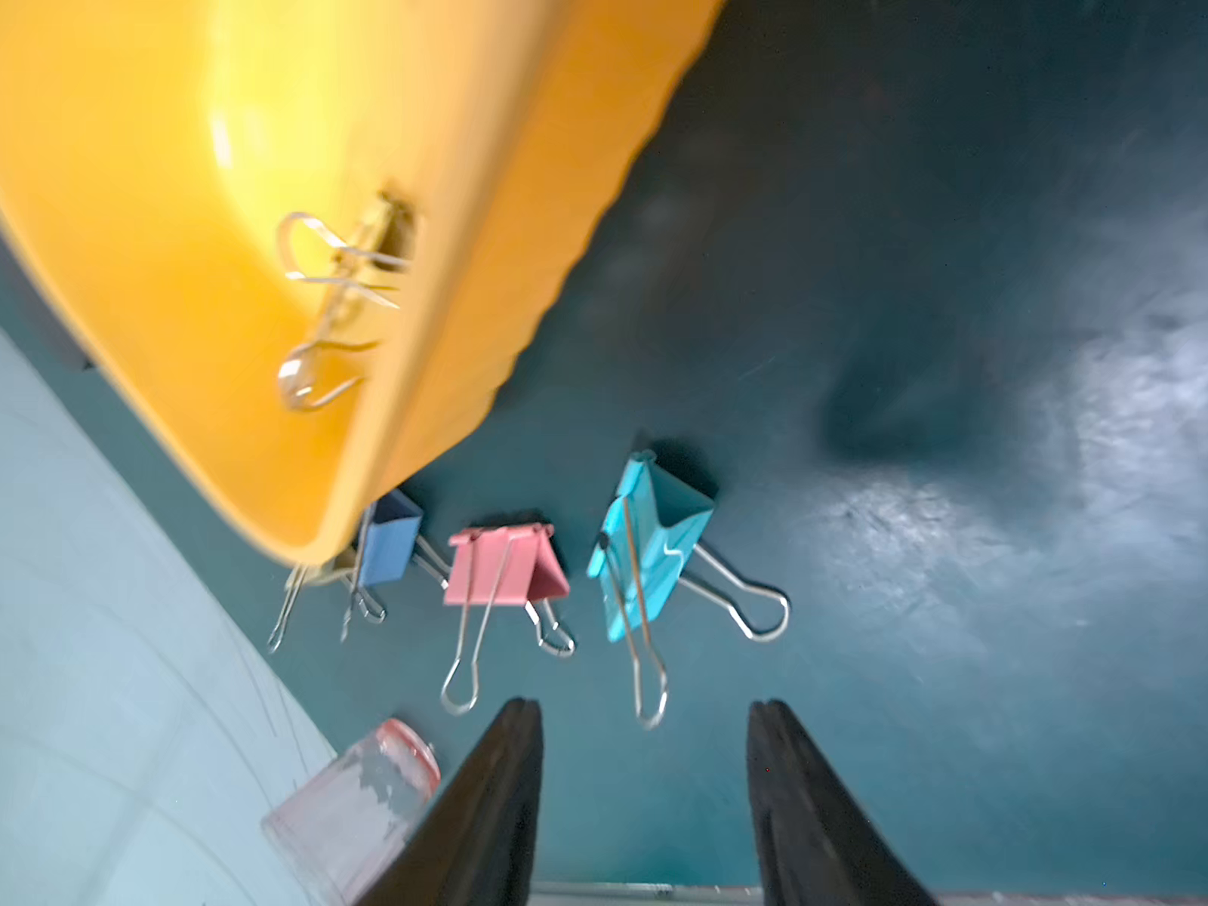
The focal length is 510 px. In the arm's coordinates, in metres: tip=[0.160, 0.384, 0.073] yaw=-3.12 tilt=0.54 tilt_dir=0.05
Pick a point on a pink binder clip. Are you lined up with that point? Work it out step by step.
Pink binder clip: pixel (504, 568)
Where the gripper would land: (750, 537)
Offset right in the image ≈ -0.085 m
Offset up in the image ≈ -0.036 m
Image right, in the arm's axes = (cos(yaw), sin(yaw)) = (cos(-3.12), sin(-3.12)) = (-1.000, -0.022)
Image up, in the arm's axes = (-sin(yaw), cos(yaw)) = (0.022, -1.000)
Move = offset right × image right + offset up × image up = -0.085 × (-1.000, -0.022) + (-0.036) × (0.022, -1.000) = (0.084, 0.038) m
Target = tip + move = (0.160, 0.384) + (0.084, 0.038) = (0.244, 0.422) m
Distance to move = √(0.084² + 0.038²) = 0.092 m
Lined up (within 0.02 m)? 0.092 ≥ 0.02, so no
